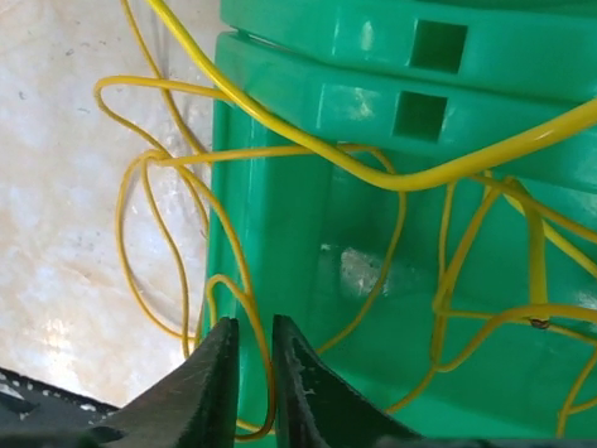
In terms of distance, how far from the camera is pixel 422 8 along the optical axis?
78 mm

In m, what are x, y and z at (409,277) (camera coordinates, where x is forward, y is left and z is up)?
(0.174, -0.035, -0.017)

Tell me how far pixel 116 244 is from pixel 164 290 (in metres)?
0.026

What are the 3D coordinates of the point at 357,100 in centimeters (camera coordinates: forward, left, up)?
(8.4, -0.9, 1.9)

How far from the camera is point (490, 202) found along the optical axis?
15.5cm

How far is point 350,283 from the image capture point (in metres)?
0.181

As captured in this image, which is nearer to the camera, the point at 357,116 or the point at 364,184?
the point at 357,116

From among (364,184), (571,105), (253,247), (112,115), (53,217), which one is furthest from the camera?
(53,217)

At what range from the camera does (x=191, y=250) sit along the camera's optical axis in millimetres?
199

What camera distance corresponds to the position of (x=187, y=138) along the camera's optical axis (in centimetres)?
18.4

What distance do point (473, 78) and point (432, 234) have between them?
0.093 metres

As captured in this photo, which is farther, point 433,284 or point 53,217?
point 53,217

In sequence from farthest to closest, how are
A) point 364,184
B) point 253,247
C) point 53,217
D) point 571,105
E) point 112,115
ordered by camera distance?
1. point 53,217
2. point 112,115
3. point 364,184
4. point 253,247
5. point 571,105

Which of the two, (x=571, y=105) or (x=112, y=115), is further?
(x=112, y=115)

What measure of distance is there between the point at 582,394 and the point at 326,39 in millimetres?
145

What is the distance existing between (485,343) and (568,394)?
0.096ft

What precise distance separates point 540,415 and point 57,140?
19.5 cm

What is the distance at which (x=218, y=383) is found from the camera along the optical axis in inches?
3.77

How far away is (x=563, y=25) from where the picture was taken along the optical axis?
0.243 feet

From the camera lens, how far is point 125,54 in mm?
182

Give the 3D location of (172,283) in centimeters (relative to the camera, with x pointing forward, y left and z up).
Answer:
(20.6, 4.8, -2.3)

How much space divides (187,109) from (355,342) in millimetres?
97

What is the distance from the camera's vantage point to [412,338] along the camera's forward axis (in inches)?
7.12
